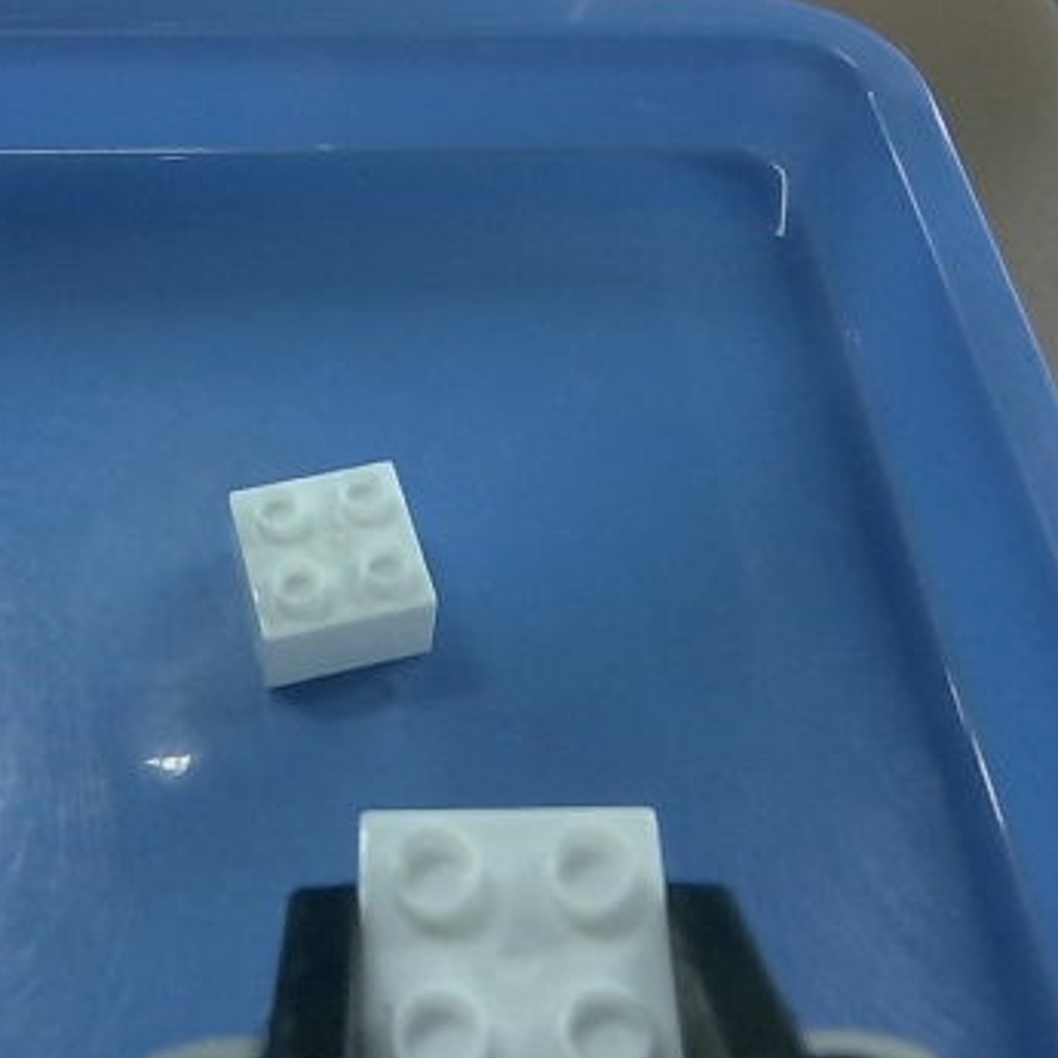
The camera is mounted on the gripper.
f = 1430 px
**Question:** How wide does the hand have to open to take the loose brick in inches? Number only.
**Answer:** 1.3

